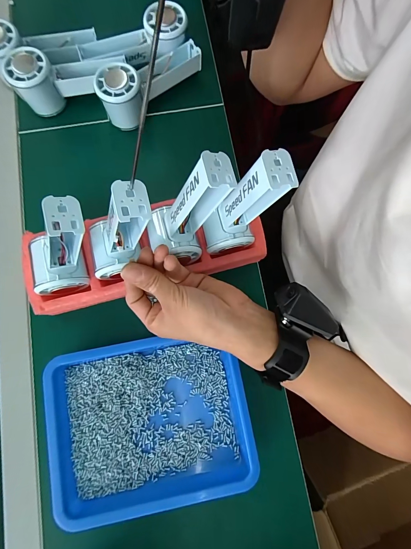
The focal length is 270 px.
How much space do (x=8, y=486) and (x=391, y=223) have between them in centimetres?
60.8

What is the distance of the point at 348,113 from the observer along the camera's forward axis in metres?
0.25

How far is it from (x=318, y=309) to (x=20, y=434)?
1.787ft

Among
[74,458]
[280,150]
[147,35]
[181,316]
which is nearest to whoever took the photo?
[280,150]

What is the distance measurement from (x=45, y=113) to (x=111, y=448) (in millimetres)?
445

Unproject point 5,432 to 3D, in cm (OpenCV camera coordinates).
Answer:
(-34.6, 27.3, 46.9)

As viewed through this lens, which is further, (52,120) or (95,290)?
(52,120)

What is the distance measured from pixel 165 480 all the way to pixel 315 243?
1.068 ft

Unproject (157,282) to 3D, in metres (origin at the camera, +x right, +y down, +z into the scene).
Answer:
(-0.045, 0.007, 0.254)

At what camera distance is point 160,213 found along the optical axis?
29.5cm

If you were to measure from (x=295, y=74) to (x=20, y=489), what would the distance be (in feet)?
2.18

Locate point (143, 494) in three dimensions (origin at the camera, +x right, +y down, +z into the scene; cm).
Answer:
(-6.7, 23.6, 29.2)

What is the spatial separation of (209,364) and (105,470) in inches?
6.34

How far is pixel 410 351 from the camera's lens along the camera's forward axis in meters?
0.22

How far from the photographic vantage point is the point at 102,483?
299mm

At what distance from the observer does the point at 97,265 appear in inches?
11.29

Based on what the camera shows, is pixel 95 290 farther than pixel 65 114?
No

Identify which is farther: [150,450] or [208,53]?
[208,53]

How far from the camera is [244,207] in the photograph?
0.805ft

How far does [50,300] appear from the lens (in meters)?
0.30

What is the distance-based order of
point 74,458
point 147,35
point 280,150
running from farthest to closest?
1. point 147,35
2. point 74,458
3. point 280,150

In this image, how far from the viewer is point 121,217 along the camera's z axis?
0.20 metres

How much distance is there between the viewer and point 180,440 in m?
0.31
